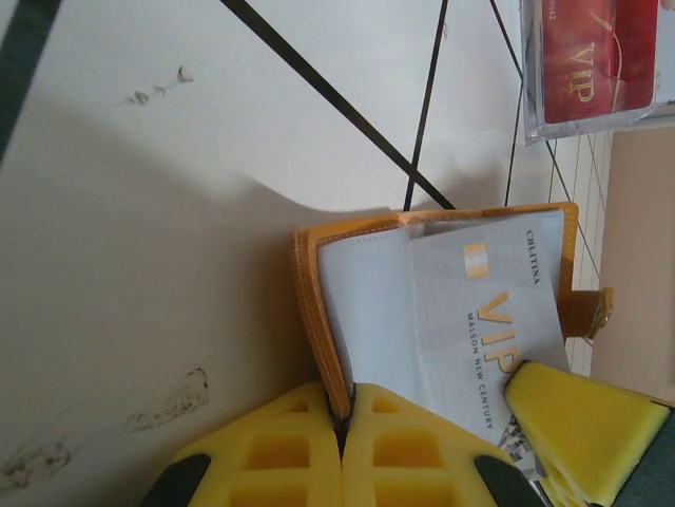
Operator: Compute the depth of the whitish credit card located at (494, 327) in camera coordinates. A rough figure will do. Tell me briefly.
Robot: Roughly 13 centimetres from the viewpoint.
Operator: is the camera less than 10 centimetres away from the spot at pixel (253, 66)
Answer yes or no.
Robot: Yes
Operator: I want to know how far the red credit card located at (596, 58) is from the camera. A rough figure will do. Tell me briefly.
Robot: 21 centimetres.
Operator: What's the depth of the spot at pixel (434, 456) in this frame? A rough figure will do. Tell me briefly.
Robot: Somewhere near 7 centimetres.
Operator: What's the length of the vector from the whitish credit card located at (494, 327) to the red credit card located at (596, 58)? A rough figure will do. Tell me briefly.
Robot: roughly 17 centimetres
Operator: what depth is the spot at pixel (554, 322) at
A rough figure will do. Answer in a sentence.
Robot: The spot at pixel (554, 322) sits about 14 centimetres away.
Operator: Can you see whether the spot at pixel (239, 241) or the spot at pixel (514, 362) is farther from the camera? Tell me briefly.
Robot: The spot at pixel (514, 362).
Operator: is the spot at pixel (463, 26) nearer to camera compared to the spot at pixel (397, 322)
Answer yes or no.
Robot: No
